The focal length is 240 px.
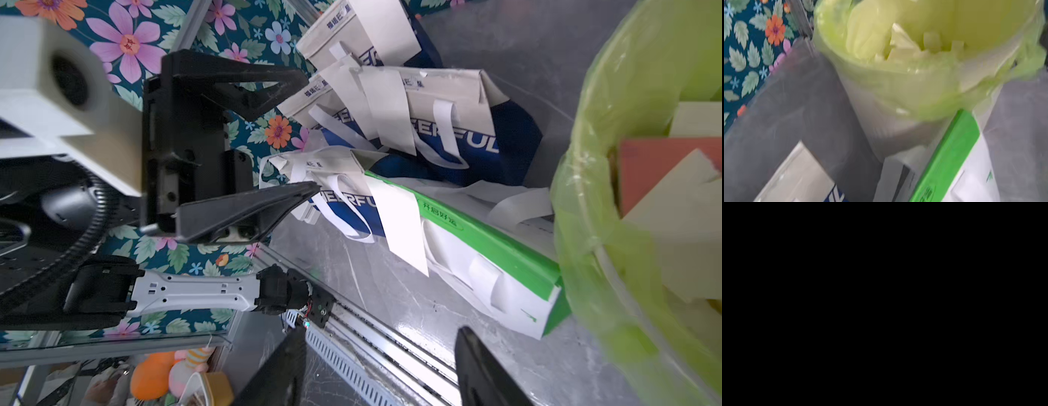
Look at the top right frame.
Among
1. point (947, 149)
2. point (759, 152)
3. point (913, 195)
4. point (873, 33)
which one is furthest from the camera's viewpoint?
point (759, 152)

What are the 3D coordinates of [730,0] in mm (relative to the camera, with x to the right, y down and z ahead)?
(-400, -242, 557)

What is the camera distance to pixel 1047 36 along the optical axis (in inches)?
6.37

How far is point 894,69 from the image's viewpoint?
241 mm

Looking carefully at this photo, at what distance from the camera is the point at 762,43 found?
26.81 inches

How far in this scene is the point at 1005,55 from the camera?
25.0 cm

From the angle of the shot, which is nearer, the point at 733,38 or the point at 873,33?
the point at 873,33

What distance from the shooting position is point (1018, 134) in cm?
52.9

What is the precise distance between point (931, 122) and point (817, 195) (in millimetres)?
149

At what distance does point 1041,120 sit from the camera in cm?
54.2

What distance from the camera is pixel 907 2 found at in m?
0.442

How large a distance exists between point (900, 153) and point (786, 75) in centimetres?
55.6

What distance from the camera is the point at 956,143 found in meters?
0.246

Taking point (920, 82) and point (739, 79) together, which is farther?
point (739, 79)

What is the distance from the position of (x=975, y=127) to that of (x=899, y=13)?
275mm

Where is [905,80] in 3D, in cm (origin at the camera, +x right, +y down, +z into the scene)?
(1.7, -2.0, 24.5)

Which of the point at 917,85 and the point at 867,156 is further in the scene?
the point at 867,156

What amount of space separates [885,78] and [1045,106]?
1.465ft

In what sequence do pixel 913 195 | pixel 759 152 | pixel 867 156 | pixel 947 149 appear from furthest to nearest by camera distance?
pixel 759 152
pixel 867 156
pixel 947 149
pixel 913 195

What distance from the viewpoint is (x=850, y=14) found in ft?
1.244

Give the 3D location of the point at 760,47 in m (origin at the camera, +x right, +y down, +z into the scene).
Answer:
(-0.380, -0.150, 0.677)

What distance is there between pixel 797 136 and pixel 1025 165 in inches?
18.48

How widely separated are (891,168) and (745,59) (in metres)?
0.566
